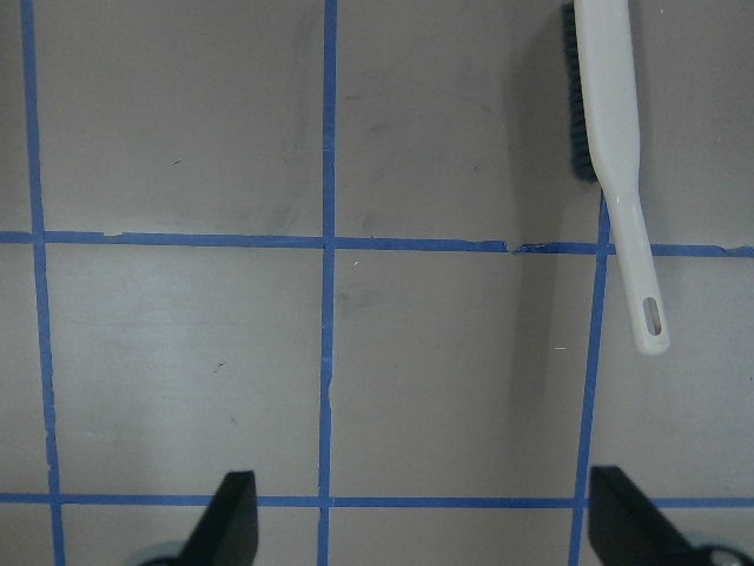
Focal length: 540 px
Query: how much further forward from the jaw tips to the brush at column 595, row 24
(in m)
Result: 0.267 m
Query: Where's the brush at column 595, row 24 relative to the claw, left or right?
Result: Right
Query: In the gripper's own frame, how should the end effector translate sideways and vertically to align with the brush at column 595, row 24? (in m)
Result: 0.148 m to the right, 0.228 m up
